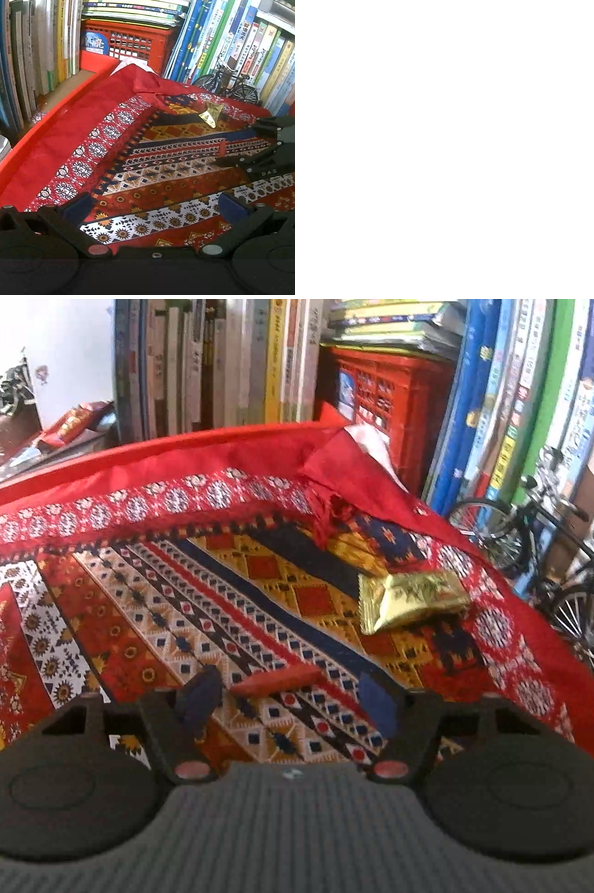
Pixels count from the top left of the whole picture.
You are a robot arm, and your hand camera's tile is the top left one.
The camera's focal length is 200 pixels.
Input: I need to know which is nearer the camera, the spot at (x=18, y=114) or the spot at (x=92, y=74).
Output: the spot at (x=18, y=114)
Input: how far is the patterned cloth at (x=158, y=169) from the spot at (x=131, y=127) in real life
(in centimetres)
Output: 8.7 cm
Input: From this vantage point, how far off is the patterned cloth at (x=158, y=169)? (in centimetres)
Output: 28.4 cm
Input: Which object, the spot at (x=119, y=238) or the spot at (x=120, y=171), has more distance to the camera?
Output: the spot at (x=120, y=171)
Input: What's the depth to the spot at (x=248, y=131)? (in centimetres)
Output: 38.0 cm
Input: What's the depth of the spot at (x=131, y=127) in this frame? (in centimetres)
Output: 32.2 cm
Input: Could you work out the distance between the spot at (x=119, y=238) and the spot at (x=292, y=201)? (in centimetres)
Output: 30.3 cm
